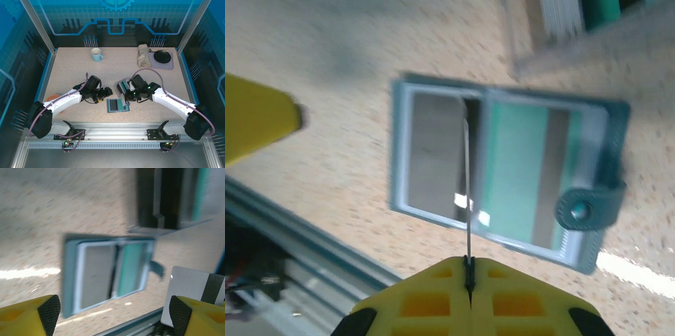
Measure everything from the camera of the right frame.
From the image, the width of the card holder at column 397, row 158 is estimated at 10.2 centimeters.
